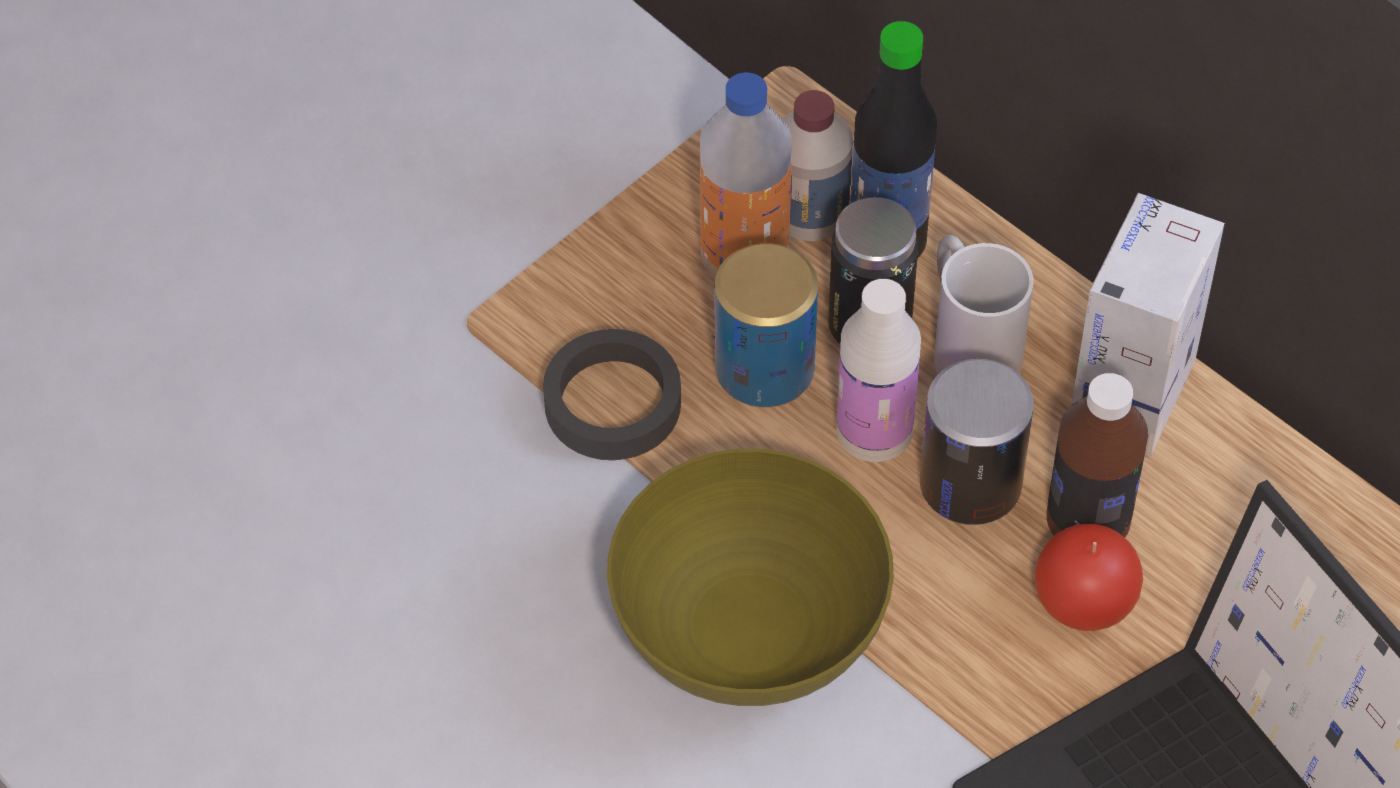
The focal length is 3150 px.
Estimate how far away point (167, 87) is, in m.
2.501
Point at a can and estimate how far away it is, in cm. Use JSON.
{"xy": [975, 441], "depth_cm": 217.1}
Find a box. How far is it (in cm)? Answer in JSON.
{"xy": [1150, 307], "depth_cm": 216.1}
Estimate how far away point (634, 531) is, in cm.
219.1
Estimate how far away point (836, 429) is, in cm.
230.4
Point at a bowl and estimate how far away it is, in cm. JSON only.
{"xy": [750, 576], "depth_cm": 223.2}
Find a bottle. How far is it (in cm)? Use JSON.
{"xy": [897, 130], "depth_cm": 226.7}
